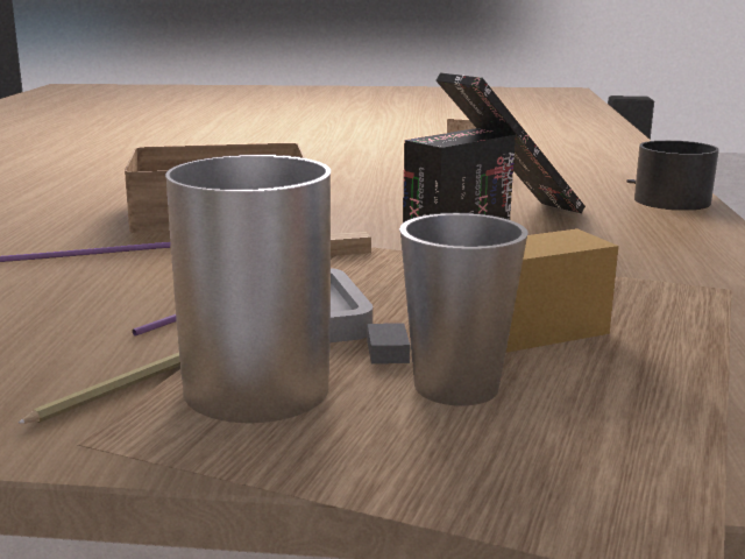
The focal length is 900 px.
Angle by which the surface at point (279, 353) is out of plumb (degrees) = 1
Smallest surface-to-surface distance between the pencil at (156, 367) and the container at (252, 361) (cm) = 1.3
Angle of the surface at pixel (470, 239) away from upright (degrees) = 7
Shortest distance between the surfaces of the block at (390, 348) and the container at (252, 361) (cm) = 3.2
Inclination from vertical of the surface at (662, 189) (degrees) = 1
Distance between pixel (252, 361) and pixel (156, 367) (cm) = 8.7
